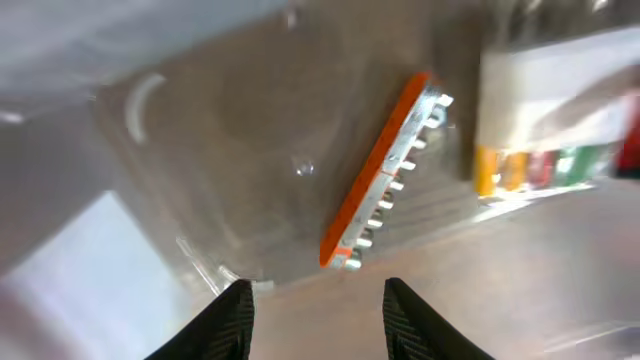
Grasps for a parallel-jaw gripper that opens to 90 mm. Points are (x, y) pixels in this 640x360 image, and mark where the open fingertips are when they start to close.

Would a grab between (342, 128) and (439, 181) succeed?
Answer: Yes

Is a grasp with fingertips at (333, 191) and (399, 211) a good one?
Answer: Yes

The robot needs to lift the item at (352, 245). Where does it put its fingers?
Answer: [[341, 162], [418, 188]]

